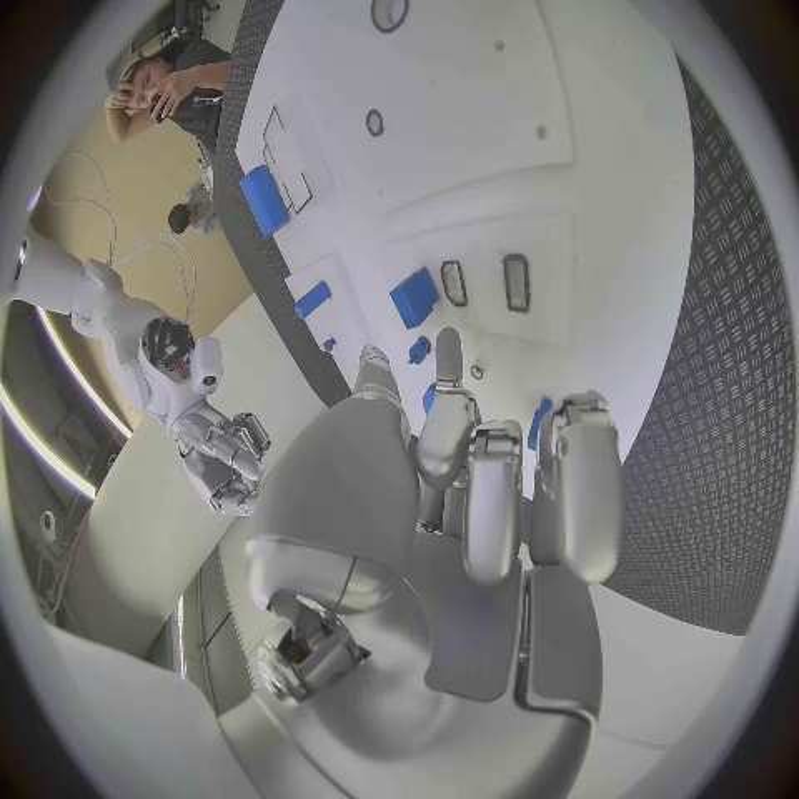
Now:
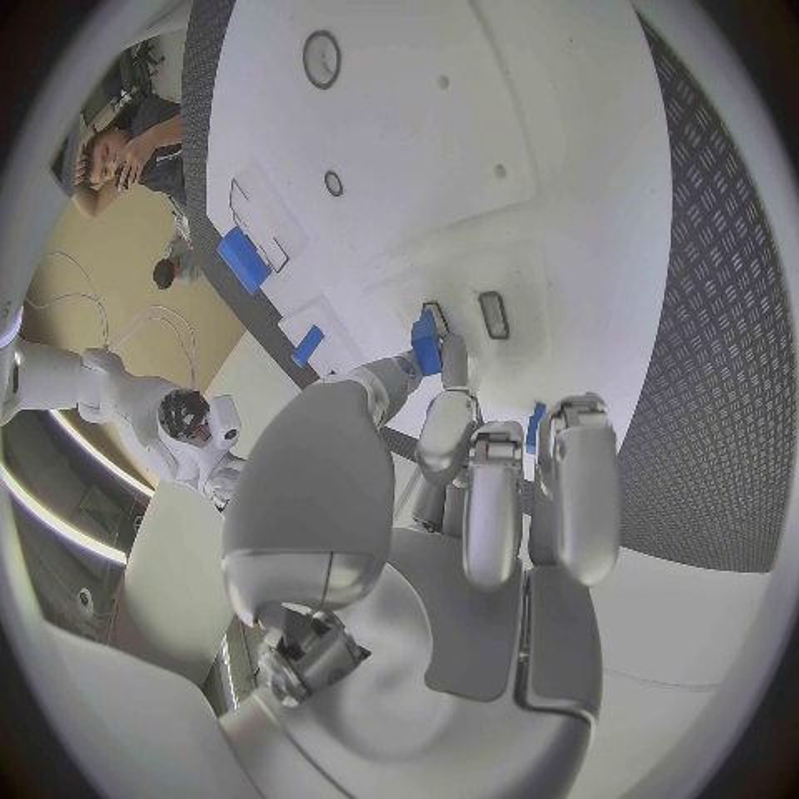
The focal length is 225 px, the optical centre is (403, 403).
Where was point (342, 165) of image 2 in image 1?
[386, 106]
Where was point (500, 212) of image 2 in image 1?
[536, 175]
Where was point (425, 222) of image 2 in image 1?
[460, 172]
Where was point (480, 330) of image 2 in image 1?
[499, 299]
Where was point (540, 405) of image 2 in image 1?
[546, 400]
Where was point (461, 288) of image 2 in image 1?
[486, 249]
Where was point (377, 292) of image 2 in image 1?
[395, 247]
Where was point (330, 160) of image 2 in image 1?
[375, 101]
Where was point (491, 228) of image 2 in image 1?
[525, 190]
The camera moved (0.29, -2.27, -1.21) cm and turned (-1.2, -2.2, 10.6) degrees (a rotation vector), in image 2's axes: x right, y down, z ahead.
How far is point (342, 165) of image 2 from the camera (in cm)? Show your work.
In image 1: (386, 106)
Lens distortion: too large to triangulate
Estimated depth ≈ 8.4 cm
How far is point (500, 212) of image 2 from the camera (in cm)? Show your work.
In image 1: (536, 175)
Lens distortion: too large to triangulate
Estimated depth ≈ 7.1 cm
